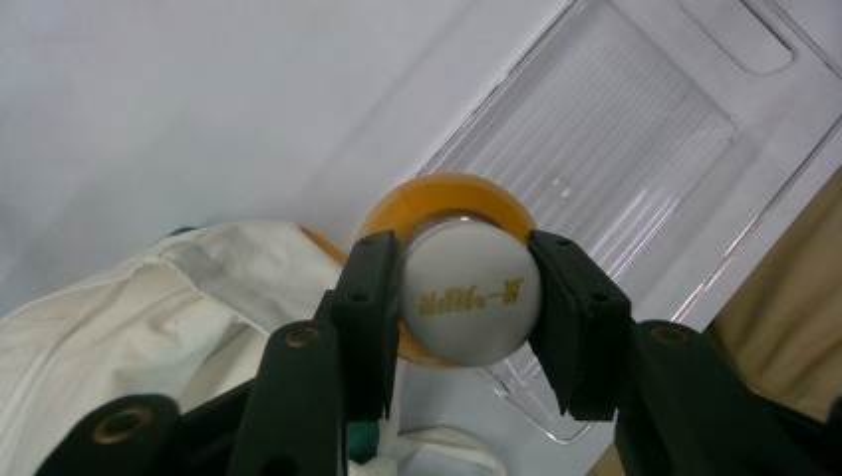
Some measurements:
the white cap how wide 28 mm.
